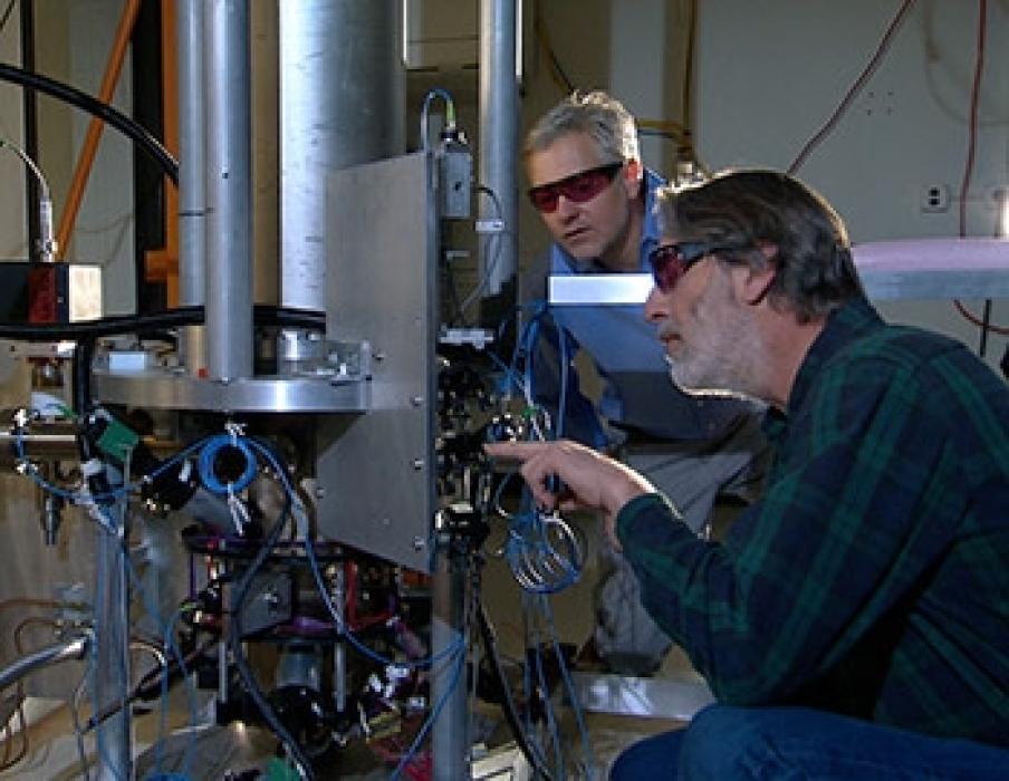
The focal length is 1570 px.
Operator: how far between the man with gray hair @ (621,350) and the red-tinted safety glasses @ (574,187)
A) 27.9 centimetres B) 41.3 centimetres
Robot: A
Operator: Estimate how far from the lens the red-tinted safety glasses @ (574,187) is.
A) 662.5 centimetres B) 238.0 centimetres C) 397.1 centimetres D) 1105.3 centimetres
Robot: B
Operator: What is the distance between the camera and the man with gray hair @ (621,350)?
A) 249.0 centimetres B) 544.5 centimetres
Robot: A
